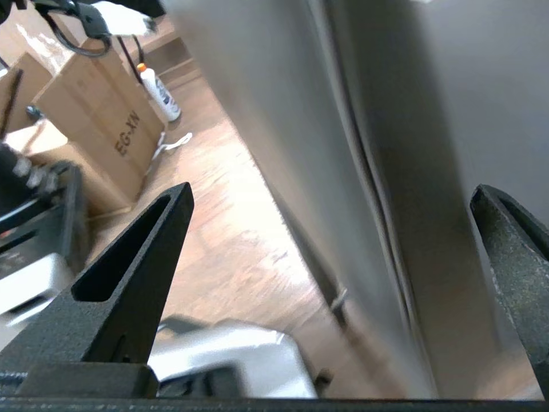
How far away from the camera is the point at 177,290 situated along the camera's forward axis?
3.289 feet

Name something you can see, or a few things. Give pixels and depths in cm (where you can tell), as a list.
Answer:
- cardboard box (103,131): 119.8 cm
- white bottle (160,94)

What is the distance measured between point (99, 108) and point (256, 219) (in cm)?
62.5

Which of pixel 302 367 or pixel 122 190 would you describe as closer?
pixel 302 367

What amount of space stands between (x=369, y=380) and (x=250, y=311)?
12.37 inches

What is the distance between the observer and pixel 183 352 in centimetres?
60.5

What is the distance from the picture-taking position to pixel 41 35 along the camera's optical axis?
120.3 centimetres

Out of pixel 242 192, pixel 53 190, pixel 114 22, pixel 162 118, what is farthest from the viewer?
pixel 162 118

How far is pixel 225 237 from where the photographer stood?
41.38 inches

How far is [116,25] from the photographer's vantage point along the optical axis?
0.330 metres

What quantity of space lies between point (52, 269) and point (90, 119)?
2.947 ft

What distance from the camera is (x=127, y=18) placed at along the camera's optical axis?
32.1 centimetres

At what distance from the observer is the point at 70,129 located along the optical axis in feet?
3.529

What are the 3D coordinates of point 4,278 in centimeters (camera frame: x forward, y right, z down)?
(39.7, -27.6, 7.4)

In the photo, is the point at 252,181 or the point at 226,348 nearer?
the point at 226,348

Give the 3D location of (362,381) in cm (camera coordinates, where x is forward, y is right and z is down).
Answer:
(70.5, 17.2, 34.4)

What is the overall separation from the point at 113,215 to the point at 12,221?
0.835 m

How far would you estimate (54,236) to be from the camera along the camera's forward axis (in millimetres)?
429
